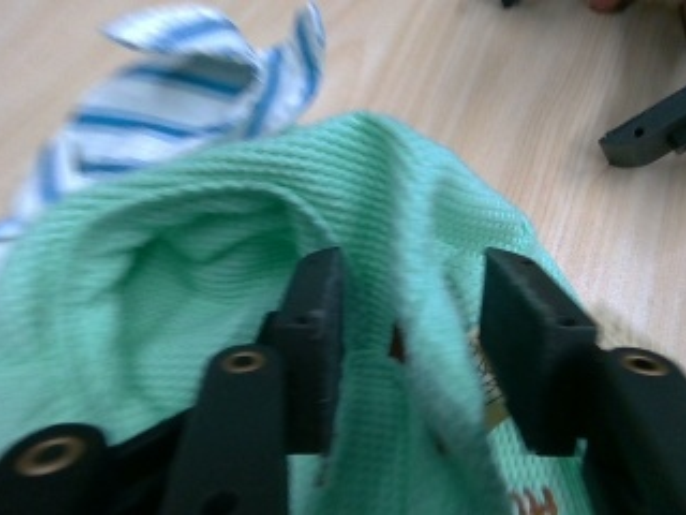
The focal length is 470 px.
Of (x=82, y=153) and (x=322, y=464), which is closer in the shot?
(x=322, y=464)

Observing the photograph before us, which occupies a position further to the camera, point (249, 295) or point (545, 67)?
point (545, 67)

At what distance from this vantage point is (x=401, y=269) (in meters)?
0.093

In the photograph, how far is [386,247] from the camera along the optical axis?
0.098 m

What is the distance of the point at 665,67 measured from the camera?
194mm

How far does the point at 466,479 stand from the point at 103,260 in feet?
0.275

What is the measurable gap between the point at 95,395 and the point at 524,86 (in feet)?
0.587

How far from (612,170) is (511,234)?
83mm

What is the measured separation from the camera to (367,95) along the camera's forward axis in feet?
0.573

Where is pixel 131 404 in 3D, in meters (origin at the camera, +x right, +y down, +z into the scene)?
(-0.042, 0.029, 0.094)

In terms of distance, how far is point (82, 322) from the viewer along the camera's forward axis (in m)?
0.096

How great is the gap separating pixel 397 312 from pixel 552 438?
0.118 ft

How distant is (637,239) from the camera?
0.500ft

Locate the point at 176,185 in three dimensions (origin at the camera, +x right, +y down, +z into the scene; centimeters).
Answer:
(-3.4, -1.5, 9.9)

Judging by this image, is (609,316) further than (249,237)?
Yes

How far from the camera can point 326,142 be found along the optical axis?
10.0cm

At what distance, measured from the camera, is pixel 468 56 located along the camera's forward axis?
0.619ft

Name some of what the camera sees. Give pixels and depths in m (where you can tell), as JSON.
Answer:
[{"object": "striped cloth", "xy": [196, 82]}, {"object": "green cloth", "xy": [163, 290], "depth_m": 0.108}]
